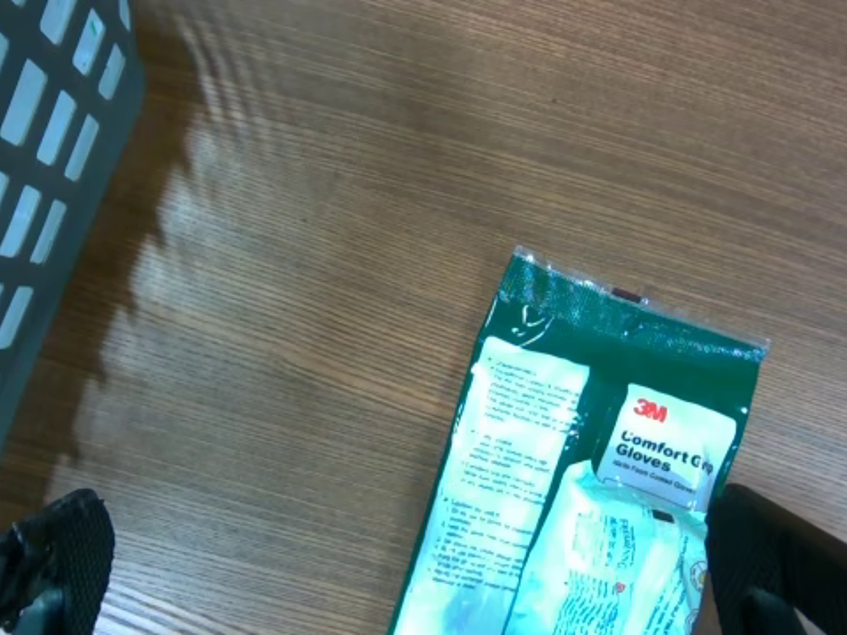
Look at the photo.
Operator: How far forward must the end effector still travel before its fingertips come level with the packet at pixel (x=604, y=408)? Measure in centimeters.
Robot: 15.4 centimeters
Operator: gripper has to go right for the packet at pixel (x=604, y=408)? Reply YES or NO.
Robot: YES
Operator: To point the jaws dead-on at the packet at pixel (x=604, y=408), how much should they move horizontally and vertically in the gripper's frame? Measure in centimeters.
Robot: 9.2 centimeters right / 8.5 centimeters down
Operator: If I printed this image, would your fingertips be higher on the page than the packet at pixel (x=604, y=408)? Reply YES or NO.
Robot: NO
